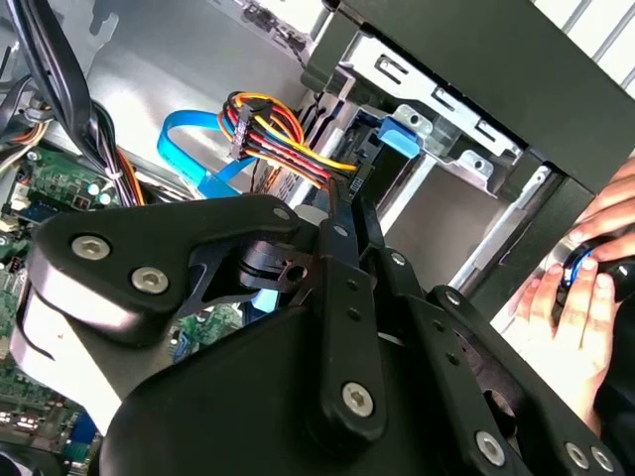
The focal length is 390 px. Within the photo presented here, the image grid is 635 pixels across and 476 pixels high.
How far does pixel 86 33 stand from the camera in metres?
0.208

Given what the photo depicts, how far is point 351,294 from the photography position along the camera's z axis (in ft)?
0.309

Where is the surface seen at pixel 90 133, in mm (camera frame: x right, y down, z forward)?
(-122, -55, 210)

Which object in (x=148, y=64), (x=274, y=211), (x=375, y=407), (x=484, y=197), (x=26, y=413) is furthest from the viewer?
(x=26, y=413)

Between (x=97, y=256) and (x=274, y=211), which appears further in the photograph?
(x=274, y=211)

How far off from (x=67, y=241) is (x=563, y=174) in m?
0.172

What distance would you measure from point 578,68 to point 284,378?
5.85 inches

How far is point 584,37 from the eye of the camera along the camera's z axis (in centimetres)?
30.7

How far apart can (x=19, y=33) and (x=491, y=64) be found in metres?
0.182

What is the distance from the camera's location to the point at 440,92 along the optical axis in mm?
140

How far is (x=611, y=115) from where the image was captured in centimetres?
14.9

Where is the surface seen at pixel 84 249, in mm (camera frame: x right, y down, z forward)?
(-42, 3, 71)

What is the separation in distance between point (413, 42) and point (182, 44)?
200 millimetres

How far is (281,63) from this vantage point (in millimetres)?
284

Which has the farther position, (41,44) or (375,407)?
(41,44)

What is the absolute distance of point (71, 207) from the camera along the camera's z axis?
0.940ft

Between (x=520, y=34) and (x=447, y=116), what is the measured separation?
0.113 feet

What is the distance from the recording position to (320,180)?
6.57 inches

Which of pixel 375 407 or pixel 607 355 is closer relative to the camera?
pixel 375 407

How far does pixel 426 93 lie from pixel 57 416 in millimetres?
405

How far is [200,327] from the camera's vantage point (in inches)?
13.48

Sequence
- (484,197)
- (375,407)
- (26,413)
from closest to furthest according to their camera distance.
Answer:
(375,407), (484,197), (26,413)

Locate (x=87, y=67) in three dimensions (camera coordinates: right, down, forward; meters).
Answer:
(-0.126, -0.092, 0.214)
